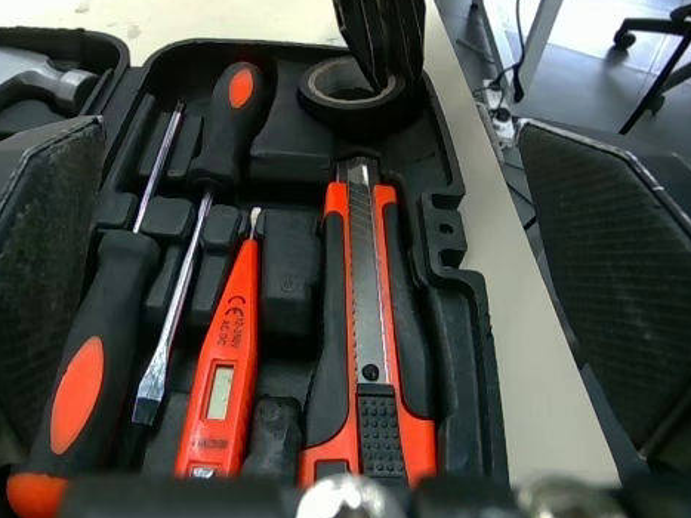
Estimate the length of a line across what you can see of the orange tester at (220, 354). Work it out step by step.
Actual span ≈ 1.8 cm
Edge pixels: (199, 350), (257, 363)
Span in pixels = √((257 - 199)² + (363 - 350)²) = 59 px
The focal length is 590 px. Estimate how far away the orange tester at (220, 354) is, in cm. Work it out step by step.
Depth = focal length × actual span / span in pixels = 590 × 1.8 / 59 = 18.0 cm
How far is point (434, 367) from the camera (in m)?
0.180
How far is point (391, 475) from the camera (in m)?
0.150
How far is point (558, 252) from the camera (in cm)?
8.7
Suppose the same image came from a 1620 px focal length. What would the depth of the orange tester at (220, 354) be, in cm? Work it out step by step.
Depth = focal length × actual span / span in pixels = 1620 × 1.8 / 59 = 49.4 cm
